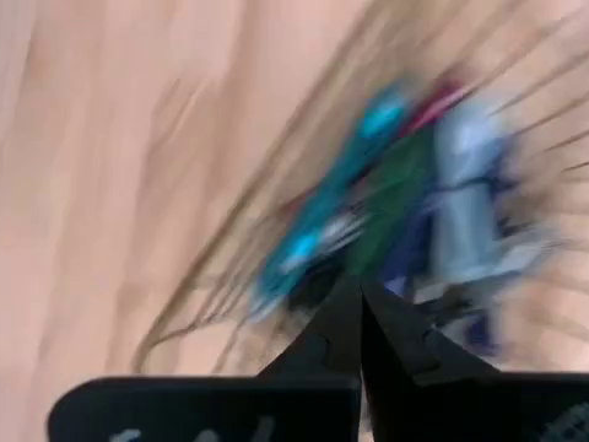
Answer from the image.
Question: Please compute the straight-line distance between point (69, 141) and point (568, 177).
(1) 36.1 centimetres (2) 20.4 centimetres
Answer: 1

Question: Tell me how far into the scene point (69, 141) sits, measured from the camera.
(1) 20.1 centimetres (2) 39.5 centimetres (3) 28.2 centimetres (4) 14.3 centimetres
Answer: 3

Question: Camera distance of point (257, 57)?
(1) 28.3 centimetres (2) 14.6 centimetres
Answer: 1

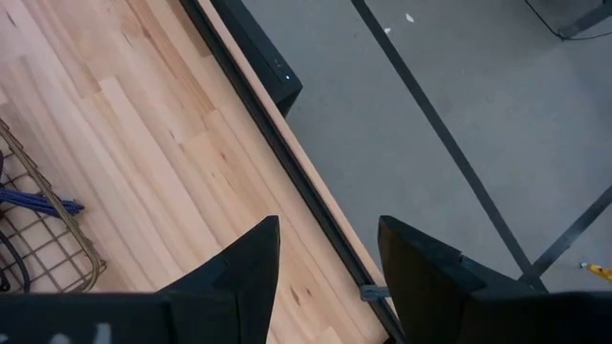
Question: Please compute the straight-line distance between point (76, 59) and point (56, 186).
(1) 51.8 centimetres (2) 29.7 centimetres (3) 17.1 centimetres
Answer: 3

Question: Tell me how far into the scene point (175, 60) sits, measured from the camera.
(1) 125.9 centimetres (2) 74.9 centimetres (3) 211.7 centimetres (4) 44.5 centimetres
Answer: 4

Question: Camera distance of point (76, 59)?
(1) 75.7 centimetres (2) 22.3 centimetres (3) 41.1 centimetres (4) 12.1 centimetres
Answer: 3

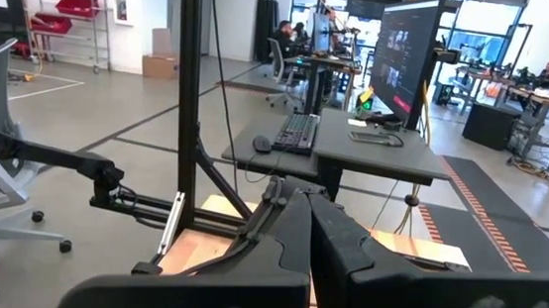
Question: Please compute the straight-line distance between point (479, 50) and point (379, 219).
(1) 421.2 centimetres (2) 648.8 centimetres
Answer: 1

Question: Tell me how far into the scene point (244, 246) sits, measured from the camera.
(1) 18.6 centimetres (2) 39.5 centimetres
Answer: 2

Question: Camera distance of point (513, 61)?
(1) 483.7 centimetres (2) 276.2 centimetres
Answer: 1

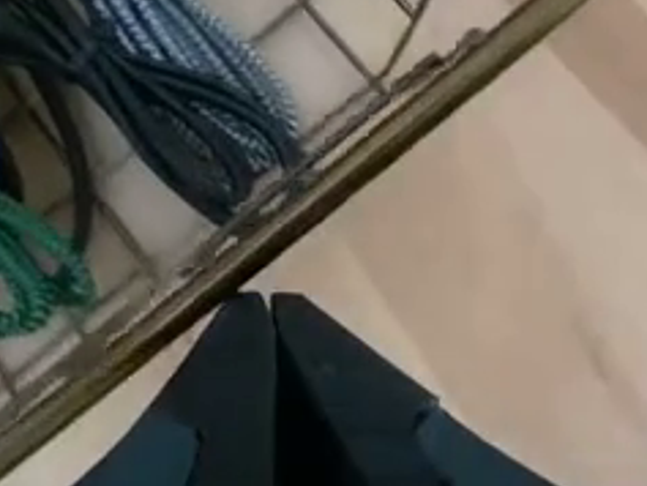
Question: Please compute the straight-line distance between point (28, 197) and point (263, 383).
(1) 9.0 centimetres (2) 17.9 centimetres (3) 4.5 centimetres
Answer: 2

Question: Tell me how far into the scene point (577, 72) sits, measured from the camera.
(1) 23.2 centimetres (2) 50.0 centimetres (3) 107.7 centimetres
Answer: 1

Question: Camera distance of point (520, 162)?
(1) 23.3 centimetres (2) 14.5 centimetres
Answer: 1

